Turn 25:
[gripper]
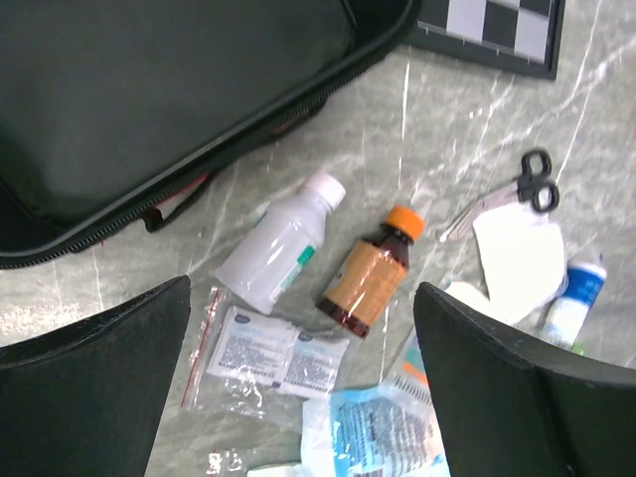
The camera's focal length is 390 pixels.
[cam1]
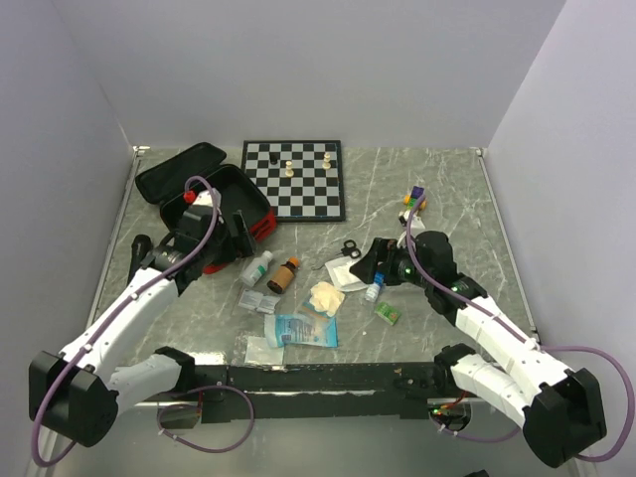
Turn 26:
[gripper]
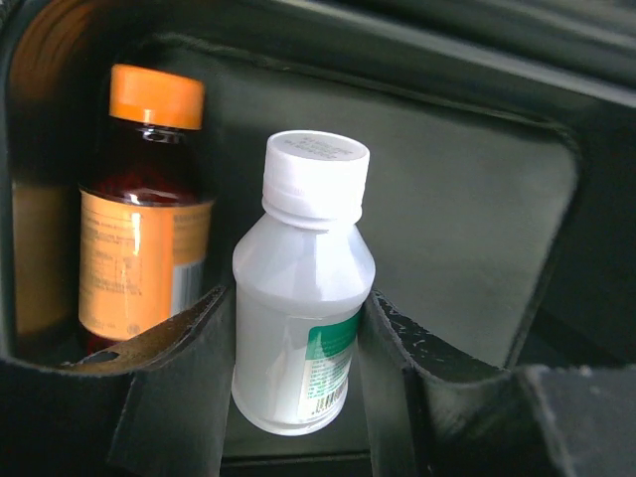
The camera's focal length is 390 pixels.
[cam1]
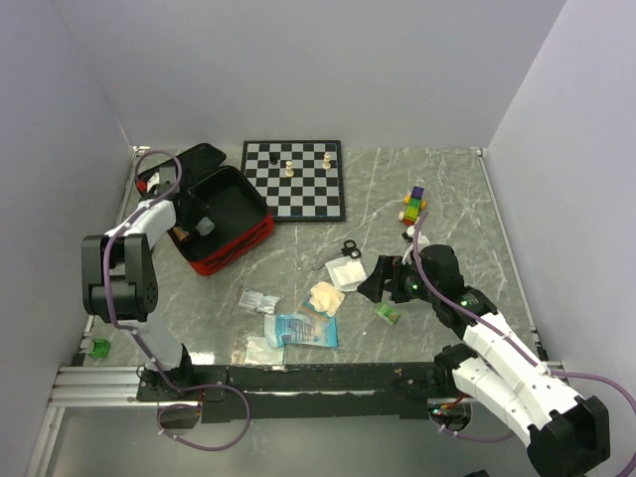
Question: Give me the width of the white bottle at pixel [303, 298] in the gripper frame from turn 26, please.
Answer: 4.1cm or so.

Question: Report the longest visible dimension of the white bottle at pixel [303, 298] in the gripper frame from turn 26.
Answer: Roughly 10.5cm.

